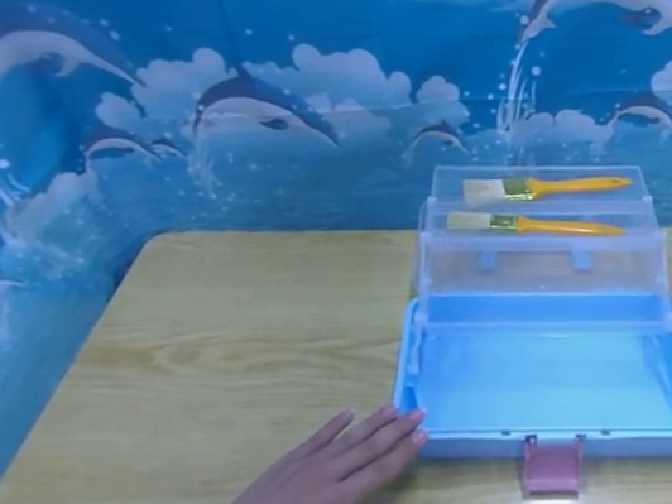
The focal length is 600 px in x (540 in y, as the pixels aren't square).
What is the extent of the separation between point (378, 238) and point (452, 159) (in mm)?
163

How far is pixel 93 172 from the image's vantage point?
752mm

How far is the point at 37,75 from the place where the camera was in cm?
64.5

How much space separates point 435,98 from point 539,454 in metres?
0.39

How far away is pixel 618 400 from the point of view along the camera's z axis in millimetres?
552

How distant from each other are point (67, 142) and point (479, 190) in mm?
433

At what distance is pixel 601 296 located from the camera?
22.19 inches

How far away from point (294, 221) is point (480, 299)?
11.84 inches

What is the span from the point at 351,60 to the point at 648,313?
41.1 centimetres

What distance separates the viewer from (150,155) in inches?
29.62

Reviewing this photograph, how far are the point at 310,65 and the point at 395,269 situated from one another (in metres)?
0.28

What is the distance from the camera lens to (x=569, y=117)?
595mm

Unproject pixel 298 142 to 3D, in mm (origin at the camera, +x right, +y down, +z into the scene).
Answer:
(-41, -135, 686)

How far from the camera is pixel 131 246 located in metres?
0.82

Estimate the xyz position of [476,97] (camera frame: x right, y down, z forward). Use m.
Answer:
(0.142, -0.179, 0.602)

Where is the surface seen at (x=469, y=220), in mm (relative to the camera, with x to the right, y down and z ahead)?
(131, -33, 597)

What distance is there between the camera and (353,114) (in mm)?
644

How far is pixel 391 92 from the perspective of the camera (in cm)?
61.2
